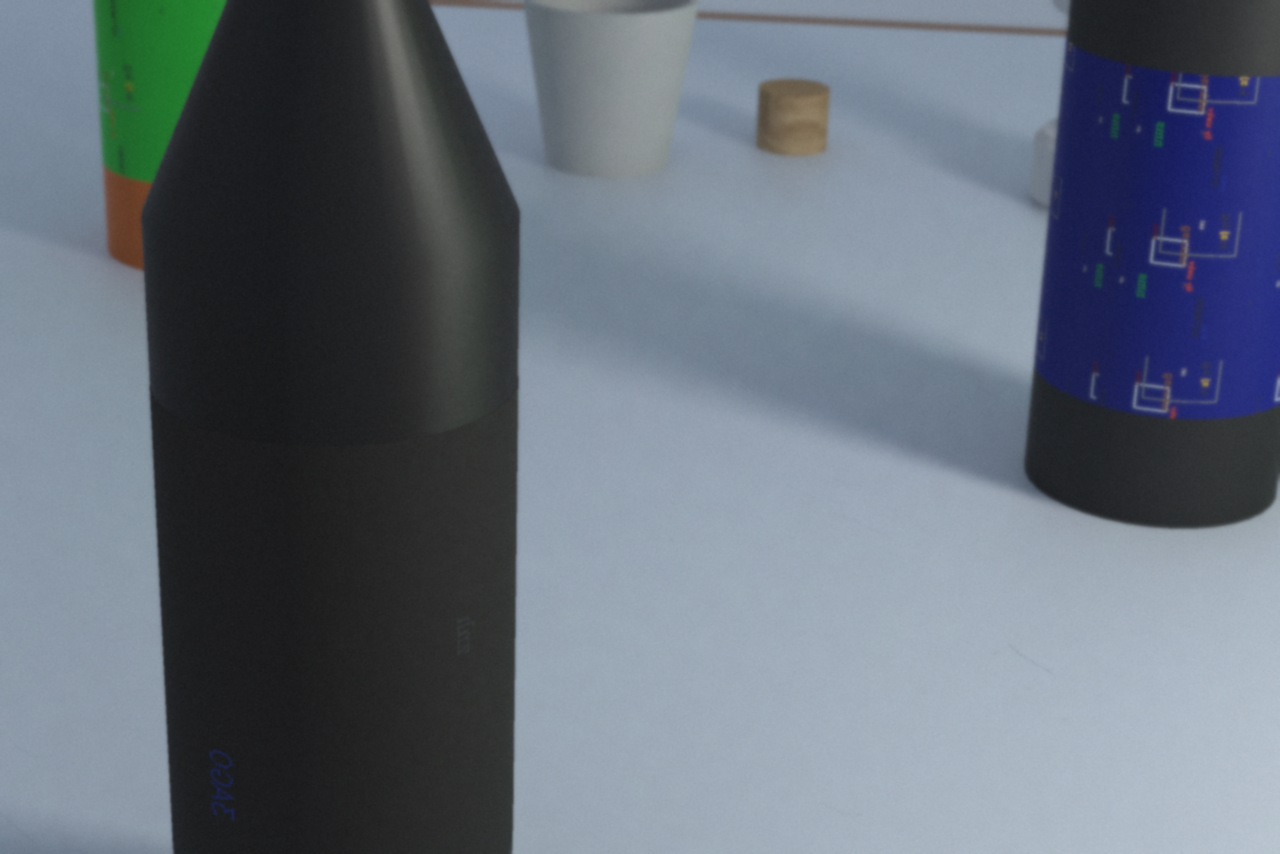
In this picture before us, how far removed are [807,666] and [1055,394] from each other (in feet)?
0.536

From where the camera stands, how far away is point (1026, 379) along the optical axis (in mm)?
929

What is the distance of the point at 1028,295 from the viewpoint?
102.3cm

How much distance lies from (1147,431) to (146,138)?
441 millimetres

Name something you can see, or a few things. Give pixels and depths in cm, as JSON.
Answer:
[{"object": "cylinder", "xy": [792, 117], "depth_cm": 120.7}]

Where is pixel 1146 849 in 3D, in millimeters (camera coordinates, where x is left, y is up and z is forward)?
(-131, -109, 616)

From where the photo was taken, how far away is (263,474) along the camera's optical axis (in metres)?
0.465

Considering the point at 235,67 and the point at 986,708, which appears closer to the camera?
the point at 235,67

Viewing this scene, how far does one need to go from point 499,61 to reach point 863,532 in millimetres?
657

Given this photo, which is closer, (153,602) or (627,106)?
(153,602)

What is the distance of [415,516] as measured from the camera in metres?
0.473

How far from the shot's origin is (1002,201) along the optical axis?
1.151 m

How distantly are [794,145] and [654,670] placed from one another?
561 millimetres

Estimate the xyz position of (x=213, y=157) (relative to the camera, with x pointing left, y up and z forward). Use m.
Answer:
(0.081, 0.051, 0.455)

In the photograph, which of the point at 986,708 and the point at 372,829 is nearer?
the point at 372,829

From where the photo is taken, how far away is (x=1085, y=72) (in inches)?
30.35

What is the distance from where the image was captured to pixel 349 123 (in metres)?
0.449

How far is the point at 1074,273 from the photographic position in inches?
31.17
